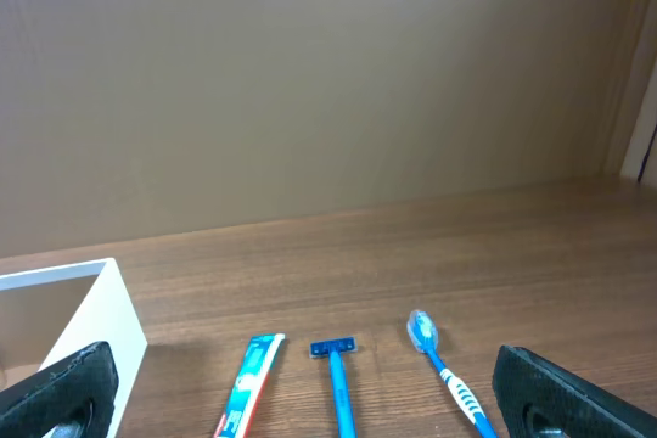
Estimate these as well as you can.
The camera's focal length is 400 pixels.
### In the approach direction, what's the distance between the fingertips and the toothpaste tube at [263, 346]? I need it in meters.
0.204 m.

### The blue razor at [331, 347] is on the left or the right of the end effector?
Right.

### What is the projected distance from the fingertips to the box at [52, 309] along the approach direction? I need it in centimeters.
22.0 cm.

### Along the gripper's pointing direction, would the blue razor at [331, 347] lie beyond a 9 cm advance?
Yes.

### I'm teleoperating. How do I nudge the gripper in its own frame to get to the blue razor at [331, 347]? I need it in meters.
Right 0.013 m, down 0.180 m and forward 0.200 m.

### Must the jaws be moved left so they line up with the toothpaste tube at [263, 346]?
Yes.

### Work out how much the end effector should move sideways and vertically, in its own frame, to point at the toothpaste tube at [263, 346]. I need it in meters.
Left 0.048 m and down 0.182 m.

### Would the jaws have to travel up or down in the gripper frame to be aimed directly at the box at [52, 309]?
Down.

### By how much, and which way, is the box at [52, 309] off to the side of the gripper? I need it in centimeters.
Left 24.3 cm.

